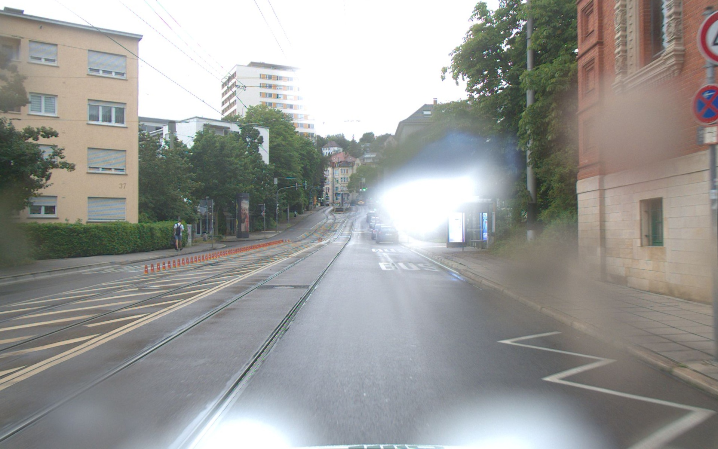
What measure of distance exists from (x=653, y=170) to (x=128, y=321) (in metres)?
10.7

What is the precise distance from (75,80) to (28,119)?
11.1 ft

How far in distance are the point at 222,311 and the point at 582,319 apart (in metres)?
6.11

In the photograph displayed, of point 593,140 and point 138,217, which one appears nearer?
point 593,140

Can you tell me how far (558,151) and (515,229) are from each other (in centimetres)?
908

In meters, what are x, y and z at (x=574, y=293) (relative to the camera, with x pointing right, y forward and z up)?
(4.54, 13.06, -1.49)

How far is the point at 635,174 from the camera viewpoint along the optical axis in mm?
13654

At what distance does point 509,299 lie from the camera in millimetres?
12987

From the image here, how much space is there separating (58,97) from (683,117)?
33.4 m

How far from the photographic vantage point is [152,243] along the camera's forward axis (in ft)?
118

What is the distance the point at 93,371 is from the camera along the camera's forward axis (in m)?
6.44

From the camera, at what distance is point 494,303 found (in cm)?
1225

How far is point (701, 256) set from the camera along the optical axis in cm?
1110

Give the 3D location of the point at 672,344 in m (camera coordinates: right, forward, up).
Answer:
(3.84, 7.52, -1.47)

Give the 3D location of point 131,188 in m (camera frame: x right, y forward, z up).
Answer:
(-14.27, 36.83, 1.89)

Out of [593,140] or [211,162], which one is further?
[211,162]

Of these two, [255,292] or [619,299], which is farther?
[255,292]

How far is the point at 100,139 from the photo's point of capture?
35875mm

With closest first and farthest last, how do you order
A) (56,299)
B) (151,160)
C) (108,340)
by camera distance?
(108,340)
(56,299)
(151,160)

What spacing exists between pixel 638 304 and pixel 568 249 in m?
8.02

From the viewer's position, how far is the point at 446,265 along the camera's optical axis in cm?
2378

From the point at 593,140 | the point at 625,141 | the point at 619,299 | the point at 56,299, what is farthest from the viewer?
the point at 593,140

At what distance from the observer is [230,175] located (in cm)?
5792
